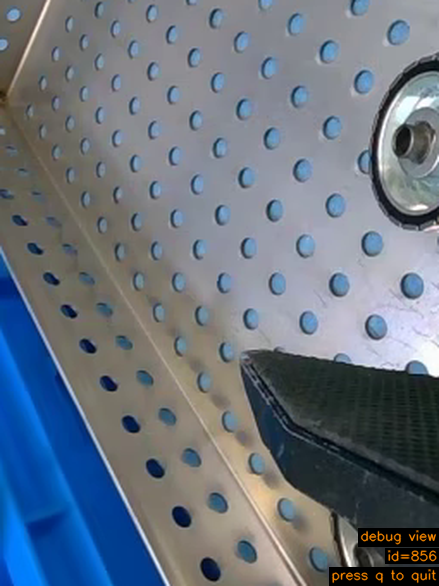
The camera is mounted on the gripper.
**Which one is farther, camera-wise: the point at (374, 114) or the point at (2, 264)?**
The point at (2, 264).

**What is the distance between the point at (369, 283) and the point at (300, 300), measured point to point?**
2.3 centimetres.

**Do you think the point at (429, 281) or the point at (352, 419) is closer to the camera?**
The point at (352, 419).

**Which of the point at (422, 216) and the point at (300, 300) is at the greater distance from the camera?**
The point at (300, 300).

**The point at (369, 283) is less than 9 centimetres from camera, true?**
Nope.

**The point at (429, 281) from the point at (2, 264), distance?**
17.1 centimetres.

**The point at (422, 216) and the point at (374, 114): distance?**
4.8 centimetres.

